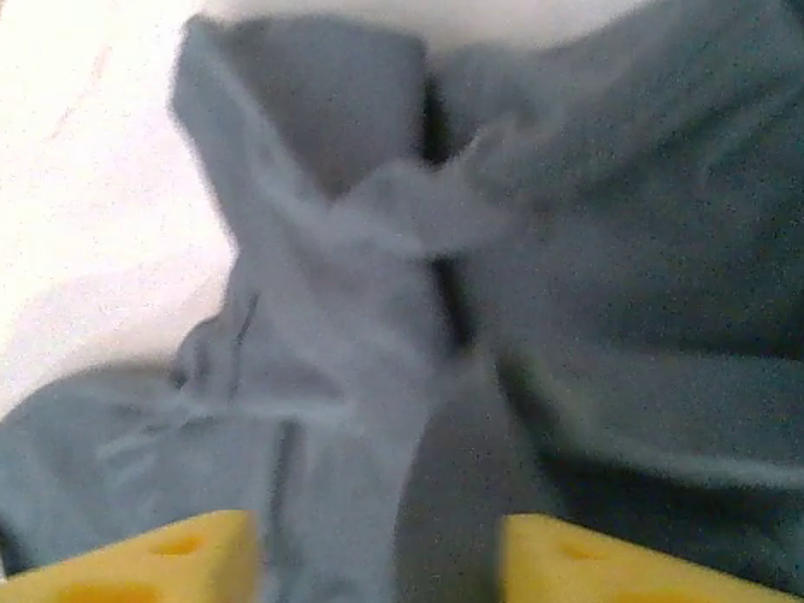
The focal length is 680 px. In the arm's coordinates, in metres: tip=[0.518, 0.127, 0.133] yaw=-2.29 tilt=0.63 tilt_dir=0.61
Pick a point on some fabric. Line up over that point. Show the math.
Fabric: at (598, 281)
Spot straight below the gripper: (613, 331)
Offset right in the image ~ -0.005 m
Offset up in the image ~ 0.013 m
Image right, in the arm's axes = (cos(yaw), sin(yaw)) = (cos(-2.29), sin(-2.29)) = (-0.659, -0.752)
Image up, in the arm's axes = (-sin(yaw), cos(yaw)) = (0.752, -0.659)
Move = offset right * image right + offset up * image up = -0.005 * (-0.659, -0.752) + 0.013 * (0.752, -0.659) = (0.013, -0.005) m
Goal = tip + move = (0.518, 0.127) + (0.013, -0.005) = (0.531, 0.122) m
Length of the move = sqrt(0.013**2 + (-0.005)**2) = 0.014 m
Lined up before moving (within 0.02 m)? 0.014 < 0.02, so yes
